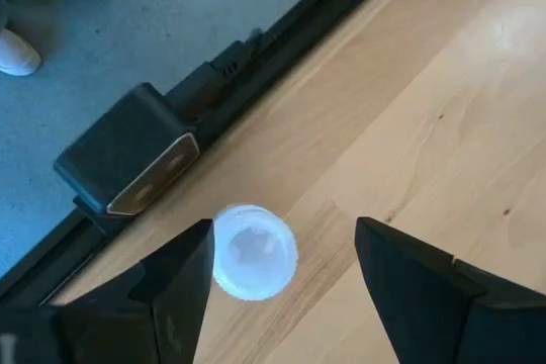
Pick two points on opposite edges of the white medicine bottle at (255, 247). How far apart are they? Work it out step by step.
True size ≈ 3.4 cm
Opposite edges: (255, 205), (255, 300)
Apparent size = 300 - 205 = 95 px
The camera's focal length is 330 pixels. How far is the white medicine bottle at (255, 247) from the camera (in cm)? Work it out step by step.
Depth = focal length × true size / apparent size = 330 × 3.4 / 95 = 11.8 cm
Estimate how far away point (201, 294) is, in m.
0.089
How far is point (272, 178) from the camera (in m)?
0.178
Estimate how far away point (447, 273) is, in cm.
6.9
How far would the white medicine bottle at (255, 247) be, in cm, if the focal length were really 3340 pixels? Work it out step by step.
Depth = focal length × true size / apparent size = 3340 × 3.4 / 95 = 119.5 cm
